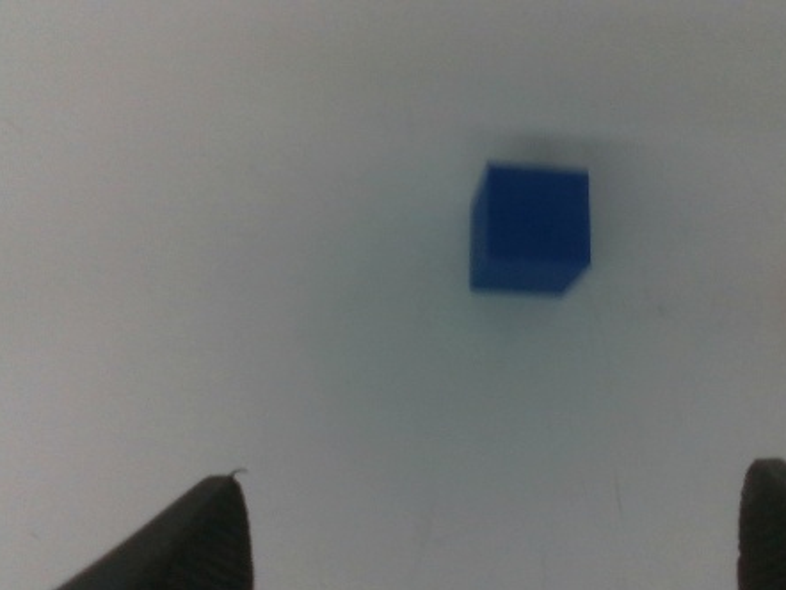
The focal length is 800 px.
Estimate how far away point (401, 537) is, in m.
0.384
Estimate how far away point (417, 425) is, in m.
0.400
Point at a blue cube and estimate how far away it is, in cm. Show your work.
Pixel: (532, 226)
Opposite edges: (527, 292), (535, 166)
Apparent size = √((535 - 527)² + (292 - 166)²) = 126 px
Actual size ≈ 6.3 cm
Depth = focal length × actual size / apparent size = 800 × 6.3 / 126 = 40.0 cm
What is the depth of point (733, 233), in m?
0.450
